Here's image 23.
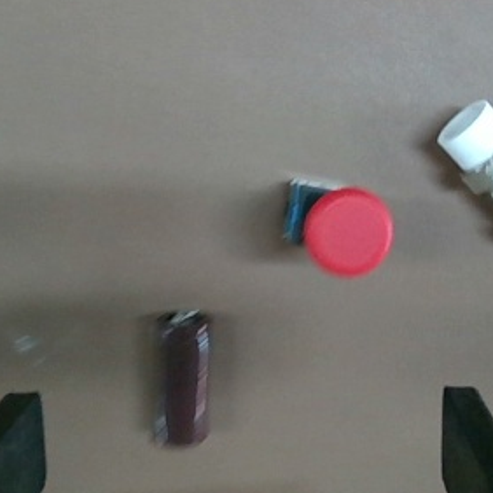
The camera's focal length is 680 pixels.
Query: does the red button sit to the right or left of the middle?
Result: right
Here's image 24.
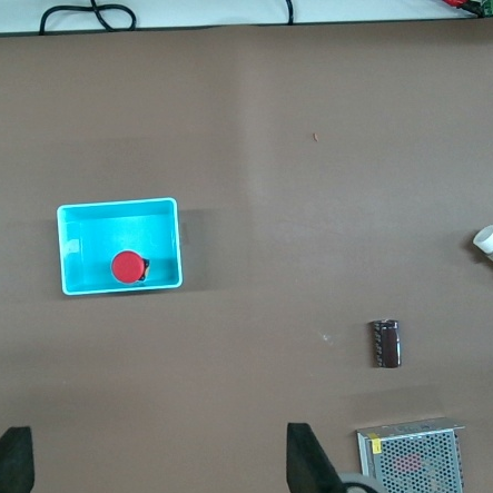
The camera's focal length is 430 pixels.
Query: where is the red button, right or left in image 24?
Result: left
